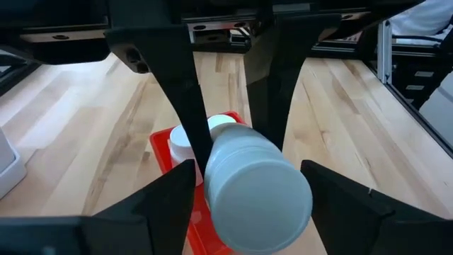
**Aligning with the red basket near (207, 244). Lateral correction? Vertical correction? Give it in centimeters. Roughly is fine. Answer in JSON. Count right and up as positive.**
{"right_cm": -3, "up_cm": -13}

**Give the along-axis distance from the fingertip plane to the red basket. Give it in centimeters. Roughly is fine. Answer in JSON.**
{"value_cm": 8}

